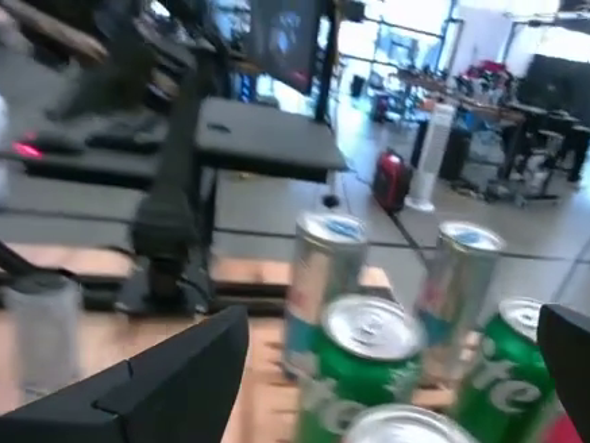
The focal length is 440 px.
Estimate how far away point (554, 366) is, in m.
0.100
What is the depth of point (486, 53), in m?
4.773
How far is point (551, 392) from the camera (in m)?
0.260
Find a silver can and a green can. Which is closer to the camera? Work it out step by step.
Silver can: at (470, 247), depth: about 34.2 cm
Green can: at (505, 392), depth: about 26.9 cm
Comparison: 26.9 < 34.2
Answer: green can
